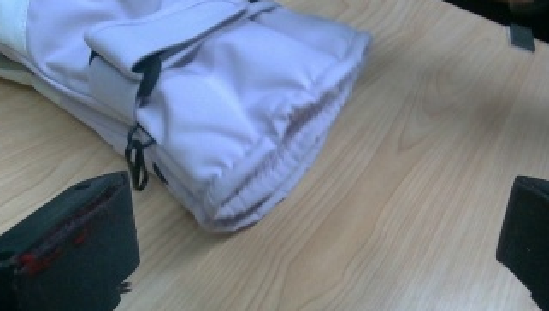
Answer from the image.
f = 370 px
Query: For this image, determine the depth of the point at (298, 253).
Result: 16.9 cm
Query: For this image, determine the depth of the point at (57, 64).
Result: 16.2 cm
Query: For this image, determine the depth of the point at (159, 55).
Result: 13.8 cm
Query: For this image, determine the depth of the point at (192, 93).
Result: 13.8 cm
Query: For this image, determine the depth of the point at (476, 250).
Result: 18.2 cm
Query: For this image, determine the depth of the point at (425, 69).
Result: 29.4 cm
Query: How far away does the point at (404, 281) sit from the point where this was shot?
Result: 16.6 cm
Query: How much is the distance from the point at (404, 281) to the point at (476, 250)?
Result: 4.7 cm
